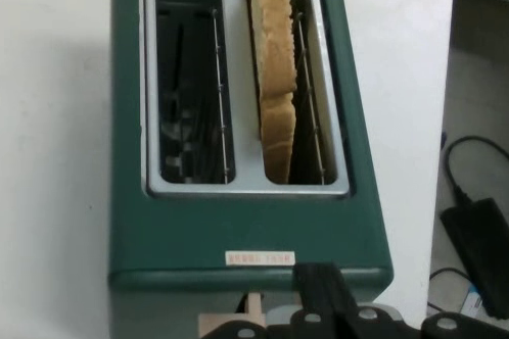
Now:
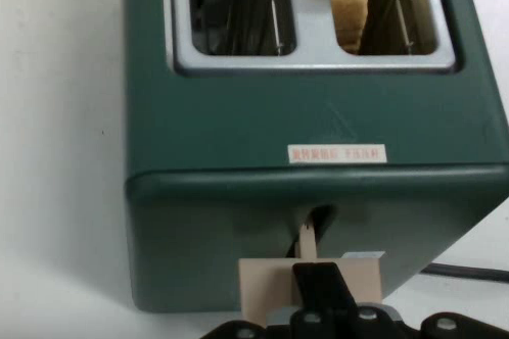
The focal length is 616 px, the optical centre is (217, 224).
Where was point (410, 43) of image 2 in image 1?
[323, 169]
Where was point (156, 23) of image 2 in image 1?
[135, 157]
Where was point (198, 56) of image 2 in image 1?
[164, 183]
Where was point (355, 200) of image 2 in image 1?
[274, 290]
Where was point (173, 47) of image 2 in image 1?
[146, 175]
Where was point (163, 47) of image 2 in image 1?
[139, 175]
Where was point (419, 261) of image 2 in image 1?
hidden
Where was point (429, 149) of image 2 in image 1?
[326, 255]
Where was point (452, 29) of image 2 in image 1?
[349, 164]
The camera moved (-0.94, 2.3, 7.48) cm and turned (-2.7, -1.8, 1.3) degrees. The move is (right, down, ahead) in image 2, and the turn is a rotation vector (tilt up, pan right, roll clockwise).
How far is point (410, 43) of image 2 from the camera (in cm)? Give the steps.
In image 1: (323, 169)
Lens distortion: small
Without the rotation = (323, 169) rotated by (2.7, 1.8, -1.3) degrees = (342, 137)
Parallax in y = 137 − 43 = 94 px
Pixels from centre = 137 − 224 = -87 px
Depth = (focal length × move down − pixels from centre × move ahead) ÷ parallax = (616 × 2.3 − (-87) × 7.48) ÷ 94 = (1416.8 − (-650.76)) ÷ 94 = 2067.56 ÷ 94 = 22.0 cm
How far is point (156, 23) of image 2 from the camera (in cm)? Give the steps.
In image 1: (135, 157)
Lens distortion: small
Without the rotation = (135, 157) rotated by (2.7, 1.8, -1.3) degrees = (152, 129)
Parallax in y = 129 − 23 = 106 px
Pixels from centre = 129 − 224 = -95 px
Depth = (focal length × move down − pixels from centre × move ahead) ÷ parallax = (616 × 2.3 − (-95) × 7.48) ÷ 106 = (1416.8 − (-710.6)) ÷ 106 = 2127.4 ÷ 106 = 20.1 cm
